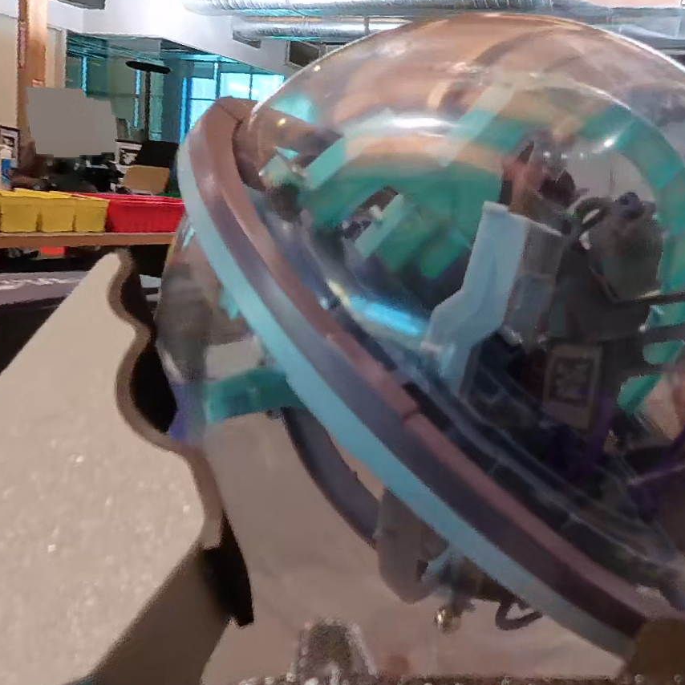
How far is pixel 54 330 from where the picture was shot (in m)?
0.11

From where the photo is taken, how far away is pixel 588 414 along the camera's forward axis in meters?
0.10

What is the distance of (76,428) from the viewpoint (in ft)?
0.31

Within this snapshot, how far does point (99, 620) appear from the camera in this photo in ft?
0.23

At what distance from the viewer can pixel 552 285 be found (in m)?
0.10

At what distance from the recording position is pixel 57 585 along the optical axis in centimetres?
7.6

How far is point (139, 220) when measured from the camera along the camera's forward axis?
234.6cm

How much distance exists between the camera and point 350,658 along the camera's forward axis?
0.06 meters

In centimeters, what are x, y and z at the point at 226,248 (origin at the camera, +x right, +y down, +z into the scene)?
(-1.7, -1.6, 11.2)

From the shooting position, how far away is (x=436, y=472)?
9.5 cm
